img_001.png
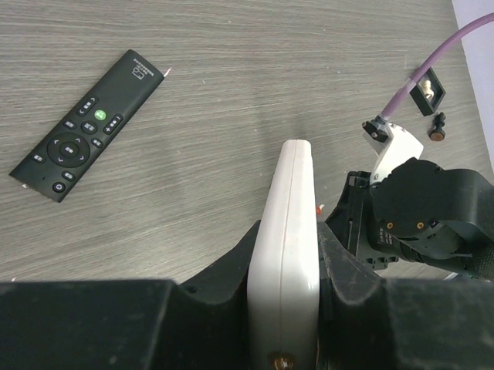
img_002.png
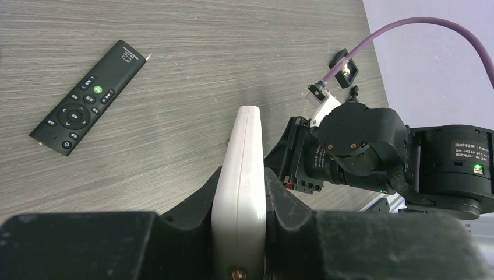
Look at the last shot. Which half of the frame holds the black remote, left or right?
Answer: left
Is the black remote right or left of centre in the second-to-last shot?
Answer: left
